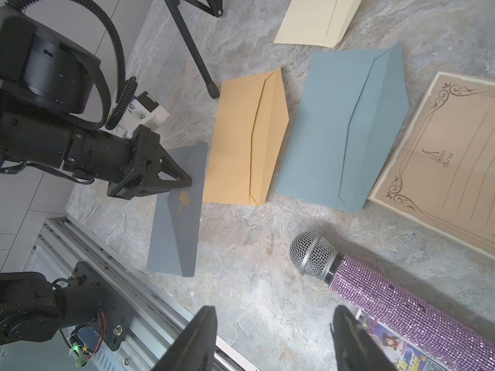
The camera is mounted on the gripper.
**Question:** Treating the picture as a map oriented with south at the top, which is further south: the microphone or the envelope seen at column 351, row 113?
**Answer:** the envelope

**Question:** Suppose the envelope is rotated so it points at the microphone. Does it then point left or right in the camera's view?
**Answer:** right

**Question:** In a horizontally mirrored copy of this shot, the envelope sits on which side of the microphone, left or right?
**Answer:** right

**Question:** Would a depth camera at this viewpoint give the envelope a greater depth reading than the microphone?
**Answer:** yes

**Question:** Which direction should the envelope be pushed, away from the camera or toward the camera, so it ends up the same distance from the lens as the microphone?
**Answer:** toward the camera

